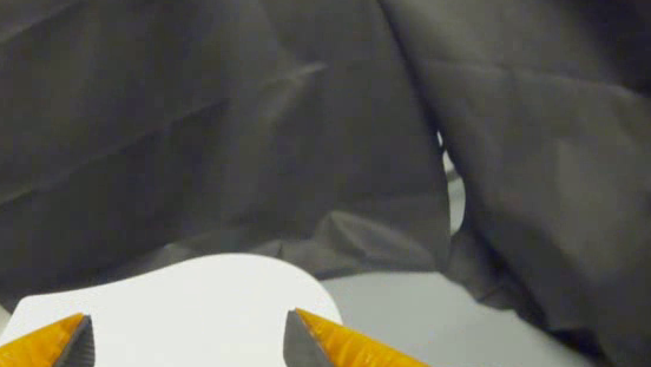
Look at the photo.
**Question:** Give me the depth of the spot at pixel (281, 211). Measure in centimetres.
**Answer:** Estimated at 111.2 cm.

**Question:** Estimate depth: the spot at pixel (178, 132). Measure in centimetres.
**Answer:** That's 89.6 cm.

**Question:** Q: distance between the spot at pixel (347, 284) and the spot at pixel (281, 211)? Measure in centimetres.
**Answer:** Roughly 31.8 cm.

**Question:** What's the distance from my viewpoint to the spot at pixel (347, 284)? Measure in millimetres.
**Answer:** I'd estimate 1083 mm.

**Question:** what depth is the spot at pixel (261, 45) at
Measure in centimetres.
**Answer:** 86.7 cm or so.

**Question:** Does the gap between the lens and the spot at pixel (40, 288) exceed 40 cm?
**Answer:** Yes.

